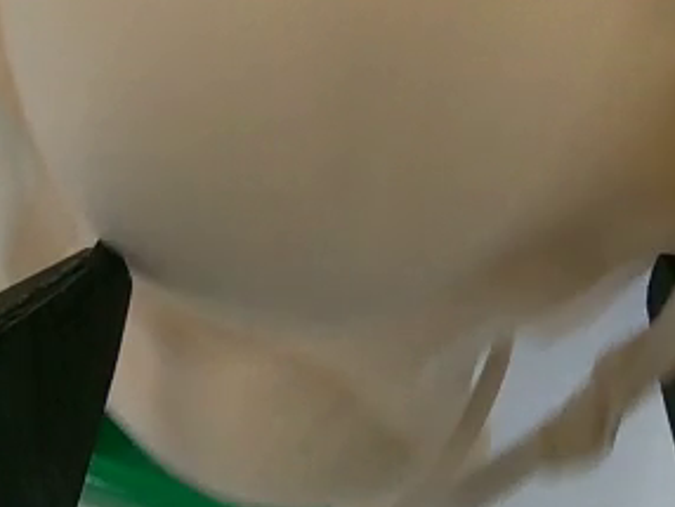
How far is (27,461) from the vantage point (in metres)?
0.121

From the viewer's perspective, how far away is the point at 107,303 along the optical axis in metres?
0.148

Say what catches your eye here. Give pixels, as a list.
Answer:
- bra (378, 12)

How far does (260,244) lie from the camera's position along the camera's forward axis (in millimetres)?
135

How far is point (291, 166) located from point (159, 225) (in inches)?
0.95

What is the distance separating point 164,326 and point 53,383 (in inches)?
1.47

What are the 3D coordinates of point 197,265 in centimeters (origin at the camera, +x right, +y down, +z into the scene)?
(-2.1, 0.1, 14.2)

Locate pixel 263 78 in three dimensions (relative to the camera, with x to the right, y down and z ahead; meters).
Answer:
(-0.010, -0.023, 0.120)

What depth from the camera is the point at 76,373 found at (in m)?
0.136

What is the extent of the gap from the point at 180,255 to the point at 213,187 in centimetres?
1.6

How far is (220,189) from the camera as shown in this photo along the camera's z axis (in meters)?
0.131

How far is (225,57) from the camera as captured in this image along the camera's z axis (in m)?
0.120

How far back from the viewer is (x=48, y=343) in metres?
0.126

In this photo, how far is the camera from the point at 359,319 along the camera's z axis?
0.473 feet
